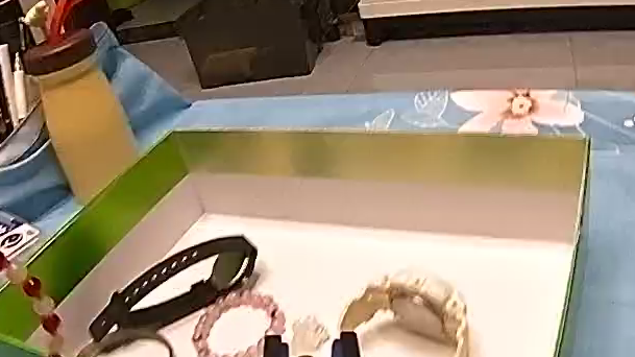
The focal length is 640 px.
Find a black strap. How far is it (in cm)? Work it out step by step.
Pixel: (233, 253)
Edge pixels: (90, 330), (255, 248)
Size in the image = √((255 - 90)² + (330 - 248)²) = 184 px
Real size ≈ 11.1 cm
Distance from the camera = focal length × real size / size in the image = 640 × 11.1 / 184 = 38.6 cm
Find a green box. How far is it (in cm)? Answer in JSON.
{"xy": [389, 177], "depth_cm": 38.2}
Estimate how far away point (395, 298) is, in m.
0.309
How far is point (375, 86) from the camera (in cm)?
171.2
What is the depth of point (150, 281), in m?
0.360
